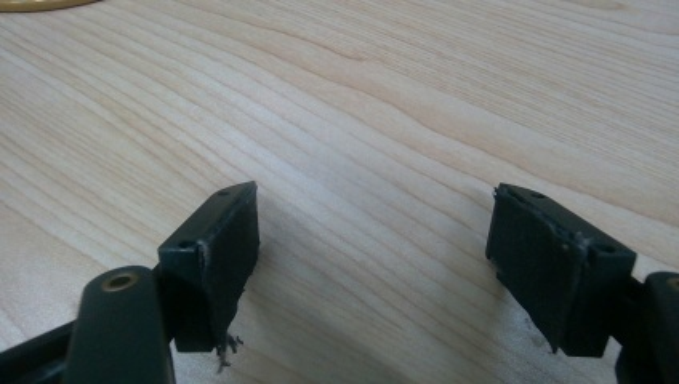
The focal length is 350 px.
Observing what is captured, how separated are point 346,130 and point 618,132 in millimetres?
101

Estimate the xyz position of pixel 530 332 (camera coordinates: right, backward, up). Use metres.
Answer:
(0.053, -0.096, -0.039)

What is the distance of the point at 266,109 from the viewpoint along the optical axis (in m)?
0.134

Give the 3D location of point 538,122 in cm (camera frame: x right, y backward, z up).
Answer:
(7.5, -13.1, 2.6)

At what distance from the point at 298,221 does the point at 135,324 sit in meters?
0.065

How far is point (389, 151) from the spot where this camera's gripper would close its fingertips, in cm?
2.6

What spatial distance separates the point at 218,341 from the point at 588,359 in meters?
0.087

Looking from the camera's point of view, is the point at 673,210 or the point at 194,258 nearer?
the point at 194,258

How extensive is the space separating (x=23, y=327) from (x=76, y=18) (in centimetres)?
13.8

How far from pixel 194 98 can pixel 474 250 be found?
117mm

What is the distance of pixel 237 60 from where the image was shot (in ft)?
0.481

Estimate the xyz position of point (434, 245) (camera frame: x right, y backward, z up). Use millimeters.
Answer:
(30, -108, -17)

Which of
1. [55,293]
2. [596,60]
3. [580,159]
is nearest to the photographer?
[55,293]

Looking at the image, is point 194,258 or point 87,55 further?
point 87,55

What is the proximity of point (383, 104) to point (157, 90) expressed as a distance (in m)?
0.090

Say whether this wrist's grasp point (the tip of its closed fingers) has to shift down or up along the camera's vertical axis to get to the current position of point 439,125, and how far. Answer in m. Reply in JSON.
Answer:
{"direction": "up", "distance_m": 0.031}

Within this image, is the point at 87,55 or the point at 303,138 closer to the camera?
the point at 303,138

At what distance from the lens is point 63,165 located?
0.400 feet

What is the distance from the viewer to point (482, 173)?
0.393 feet

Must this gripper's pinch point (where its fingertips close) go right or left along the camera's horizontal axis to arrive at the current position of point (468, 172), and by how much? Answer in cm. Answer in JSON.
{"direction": "right", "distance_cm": 3.6}

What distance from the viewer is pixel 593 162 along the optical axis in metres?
0.122

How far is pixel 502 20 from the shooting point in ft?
0.522

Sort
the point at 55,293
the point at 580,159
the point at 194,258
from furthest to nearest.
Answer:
the point at 580,159 > the point at 55,293 > the point at 194,258

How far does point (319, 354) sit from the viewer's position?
93 millimetres

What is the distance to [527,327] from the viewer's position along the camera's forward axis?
0.316 ft

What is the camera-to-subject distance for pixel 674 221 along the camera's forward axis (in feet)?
0.364

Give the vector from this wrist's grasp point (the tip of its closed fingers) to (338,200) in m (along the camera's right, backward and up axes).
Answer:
(-0.009, -0.003, 0.004)
